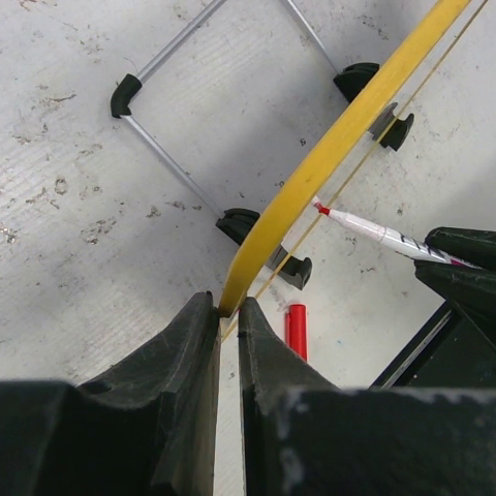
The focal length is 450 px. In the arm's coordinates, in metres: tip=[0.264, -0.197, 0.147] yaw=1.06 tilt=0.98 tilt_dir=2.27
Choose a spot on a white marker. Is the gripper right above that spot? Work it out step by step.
White marker: pixel (401, 243)
Spot straight below the gripper: (130, 281)
Error right in the image ≈ 0.106 m
Error up in the image ≈ 0.023 m
Image right, in the arm's axes = (cos(yaw), sin(yaw)) = (cos(1.06), sin(1.06)) = (0.489, 0.872)
Image up, in the arm's axes = (-sin(yaw), cos(yaw)) = (-0.872, 0.489)
Move = error right × image right + error up × image up = 0.106 × (0.489, 0.872) + 0.023 × (-0.872, 0.489) = (0.032, 0.104) m
New position = tip + move = (0.264, -0.197) + (0.032, 0.104) = (0.296, -0.093) m
Length of the move = √(0.032² + 0.104²) = 0.109 m
Lined up (within 0.02 m)? 0.109 ≥ 0.02, so no
